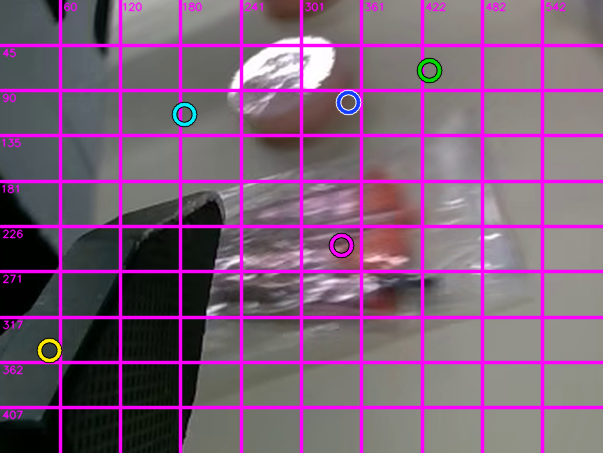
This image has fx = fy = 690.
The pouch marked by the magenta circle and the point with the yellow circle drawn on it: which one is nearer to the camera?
the point with the yellow circle drawn on it
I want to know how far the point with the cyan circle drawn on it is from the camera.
35.4cm
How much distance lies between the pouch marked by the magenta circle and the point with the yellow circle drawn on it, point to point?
18.9cm
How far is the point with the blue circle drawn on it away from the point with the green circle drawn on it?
3.8cm
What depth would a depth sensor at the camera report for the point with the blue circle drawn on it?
29.9cm
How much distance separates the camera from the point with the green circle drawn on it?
28.7cm
